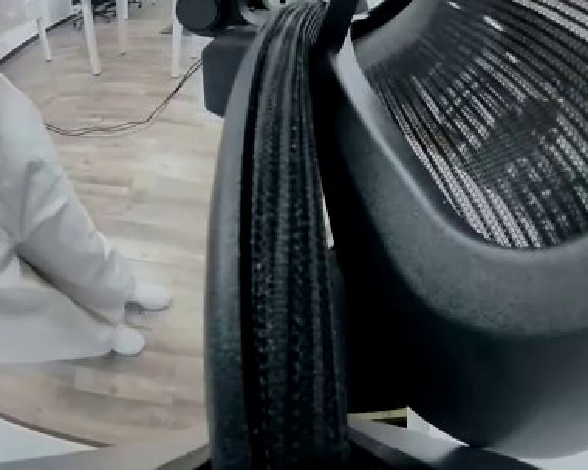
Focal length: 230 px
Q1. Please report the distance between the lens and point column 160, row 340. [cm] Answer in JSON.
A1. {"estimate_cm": 74.5}

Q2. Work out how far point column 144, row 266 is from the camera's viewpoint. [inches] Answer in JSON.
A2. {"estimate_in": 34.4}

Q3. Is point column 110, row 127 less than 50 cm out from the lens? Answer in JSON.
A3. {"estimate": false}

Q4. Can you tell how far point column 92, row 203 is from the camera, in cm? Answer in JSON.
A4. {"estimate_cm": 93.2}

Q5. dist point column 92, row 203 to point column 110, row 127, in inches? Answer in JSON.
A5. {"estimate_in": 23.3}

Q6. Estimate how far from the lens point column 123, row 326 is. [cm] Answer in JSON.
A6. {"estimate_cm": 70.4}

